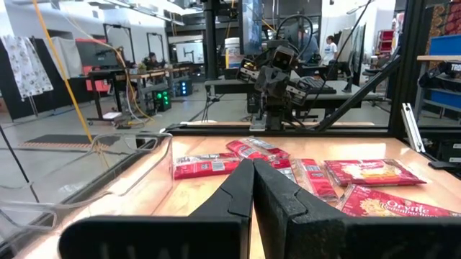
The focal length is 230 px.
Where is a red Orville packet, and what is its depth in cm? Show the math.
Location: (377, 172)
Edge pixels: (328, 173), (411, 172)
Span in the image = sqrt((411 - 328)**2 + (173 - 172)**2) = 83 px
True span ~ 16.4 cm
Distance from the camera = focal length * true span / span in the image = 230 * 16.4 / 83 = 45.4 cm
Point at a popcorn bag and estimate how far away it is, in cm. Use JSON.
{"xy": [215, 164], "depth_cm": 54.5}
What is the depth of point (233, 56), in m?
1.355
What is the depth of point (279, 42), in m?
0.609
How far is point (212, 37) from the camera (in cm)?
111.4
